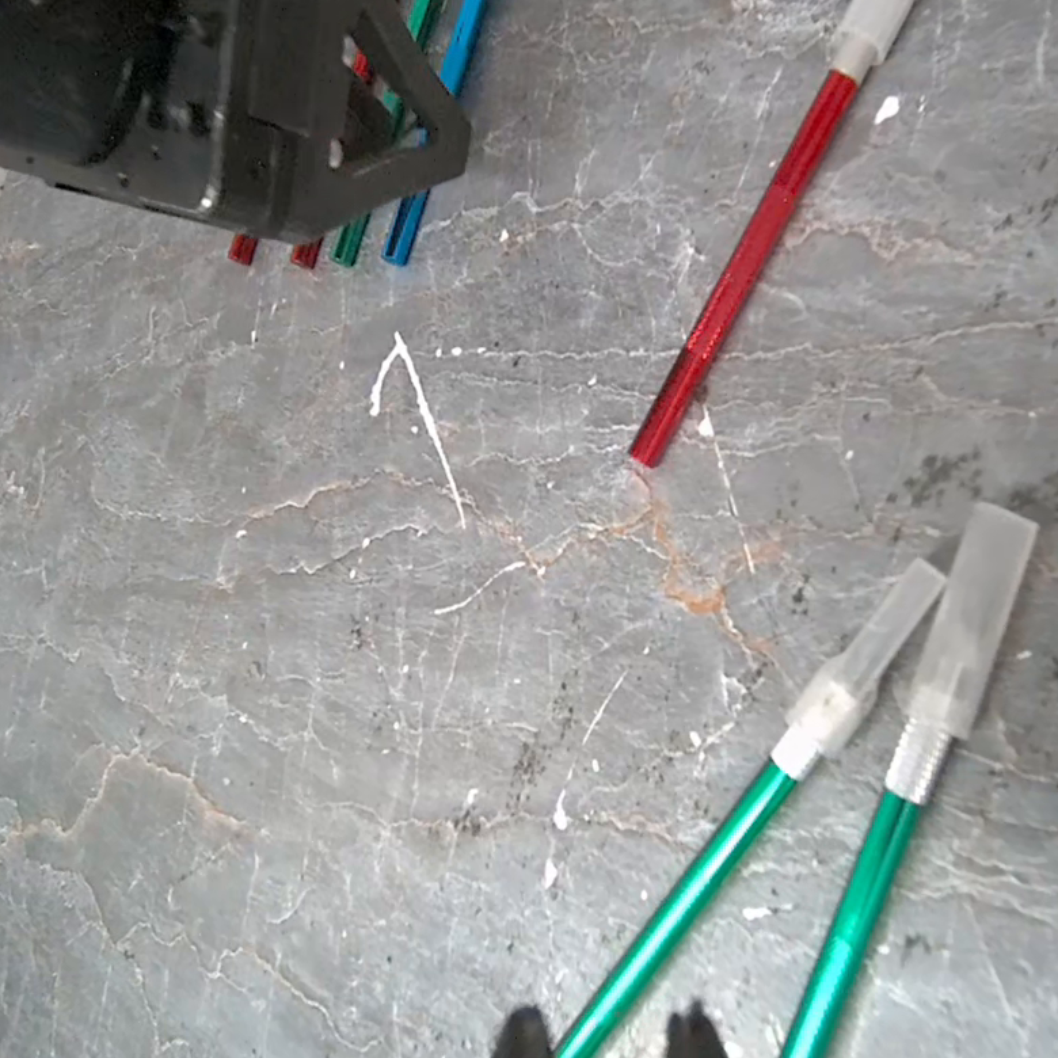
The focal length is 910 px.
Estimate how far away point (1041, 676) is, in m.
0.168
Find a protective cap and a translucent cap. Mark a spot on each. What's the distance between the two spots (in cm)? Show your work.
Protective cap: at (833, 704), depth ≈ 17.6 cm
Translucent cap: at (996, 545), depth ≈ 16.8 cm
Gap across the image ≈ 4.0 cm
Depth gap = 17.6 - 16.8 = 0.8 cm
Straight-line distance = √(gap across the image² + depth gap²) = √(4.0² + 0.8²) = 4.1 cm
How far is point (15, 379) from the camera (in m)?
0.426
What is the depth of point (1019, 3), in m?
0.194
